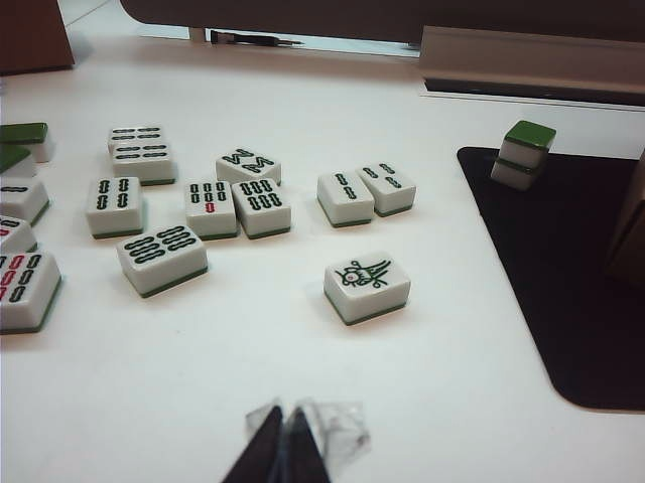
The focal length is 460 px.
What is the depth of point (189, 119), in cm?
47.1
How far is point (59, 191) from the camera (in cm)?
35.4
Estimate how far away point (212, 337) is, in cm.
25.4
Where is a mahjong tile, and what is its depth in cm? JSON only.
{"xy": [159, 259], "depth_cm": 26.9}
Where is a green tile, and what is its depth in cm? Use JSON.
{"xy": [531, 135], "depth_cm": 38.3}
